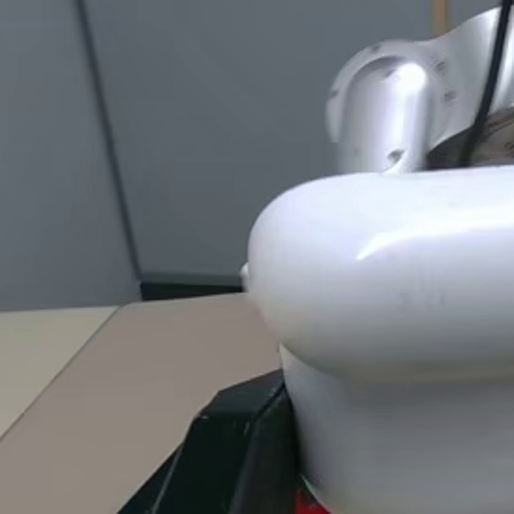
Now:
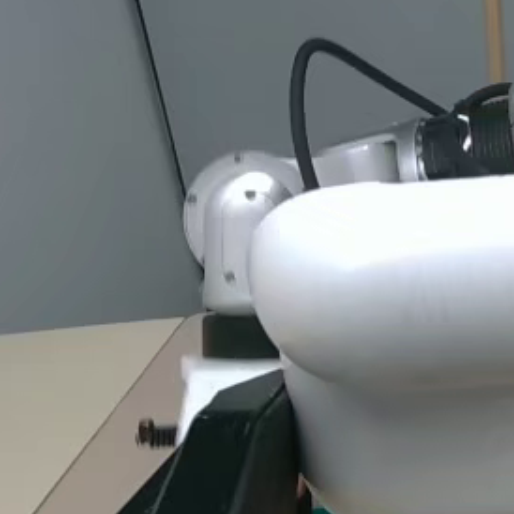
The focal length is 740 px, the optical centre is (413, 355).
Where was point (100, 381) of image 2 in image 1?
[23, 364]
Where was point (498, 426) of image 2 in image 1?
moved
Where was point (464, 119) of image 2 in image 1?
moved
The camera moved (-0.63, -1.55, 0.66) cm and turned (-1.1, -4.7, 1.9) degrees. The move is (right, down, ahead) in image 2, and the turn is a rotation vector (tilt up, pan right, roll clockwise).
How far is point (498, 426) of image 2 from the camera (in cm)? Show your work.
Match in image 1: it moved, so can't triangulate
Depth by eye: about 8.6 cm
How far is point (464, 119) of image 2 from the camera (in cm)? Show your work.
Match in image 1: it moved, so can't triangulate
Depth by eye: about 31.4 cm
